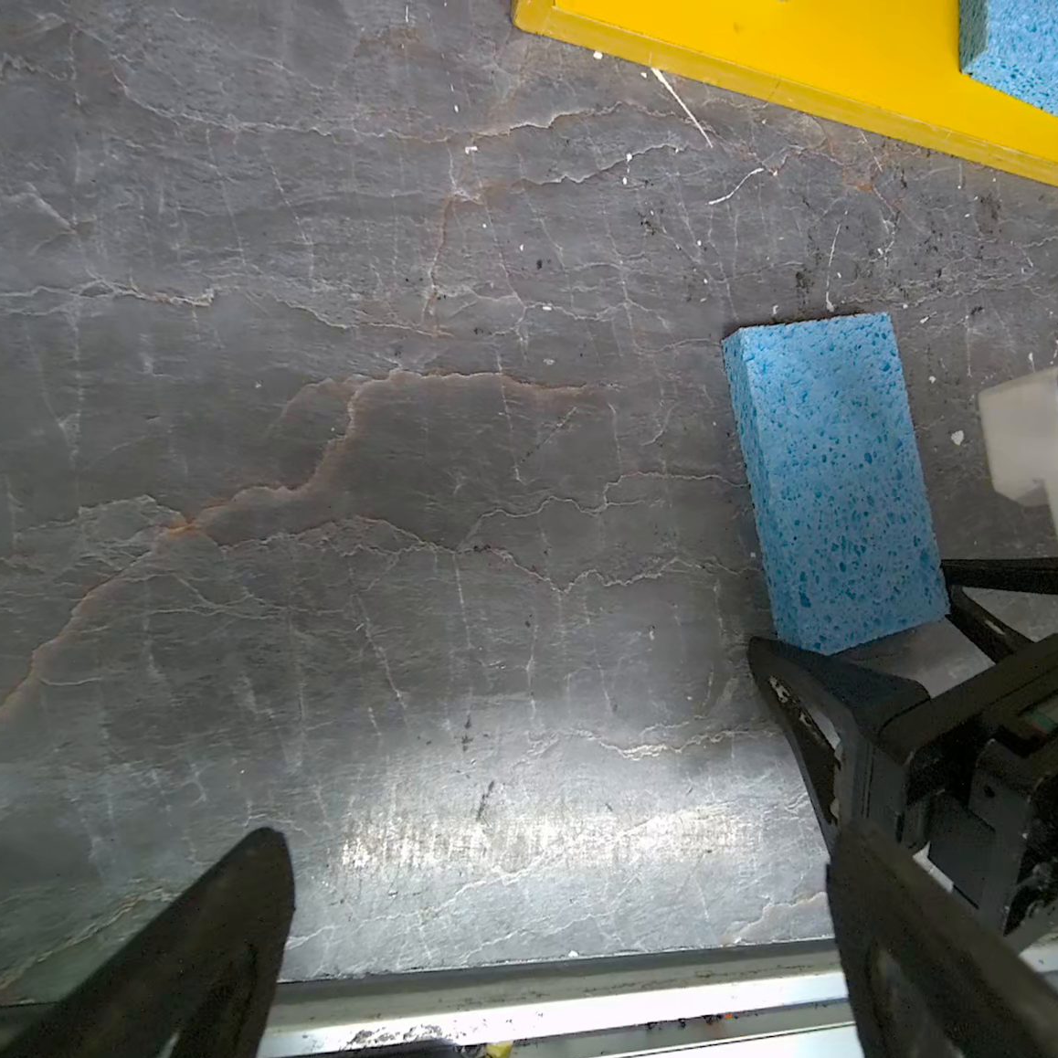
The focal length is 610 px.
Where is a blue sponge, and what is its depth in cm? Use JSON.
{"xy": [817, 378], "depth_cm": 23.7}
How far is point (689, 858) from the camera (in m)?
0.220
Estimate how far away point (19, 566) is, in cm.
17.0
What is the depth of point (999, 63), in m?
0.279
